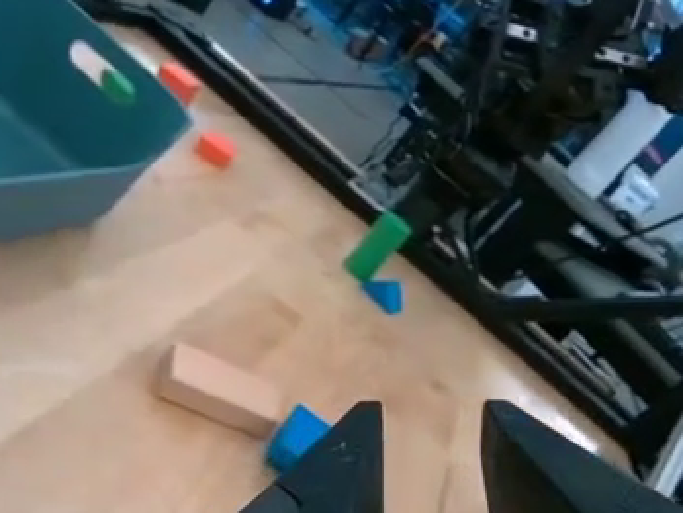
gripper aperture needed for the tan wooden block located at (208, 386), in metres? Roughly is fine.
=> 0.03 m.
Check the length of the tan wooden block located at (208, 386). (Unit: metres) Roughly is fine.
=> 0.06 m.
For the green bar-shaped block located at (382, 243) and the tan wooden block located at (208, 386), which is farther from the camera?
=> The green bar-shaped block.
